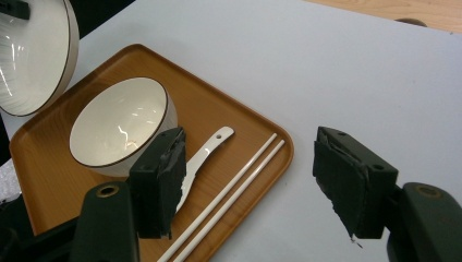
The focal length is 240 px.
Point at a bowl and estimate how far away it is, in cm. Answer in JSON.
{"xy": [119, 126], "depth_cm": 28.3}
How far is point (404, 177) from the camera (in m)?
0.208
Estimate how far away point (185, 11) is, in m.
0.473
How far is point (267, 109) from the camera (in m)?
0.288
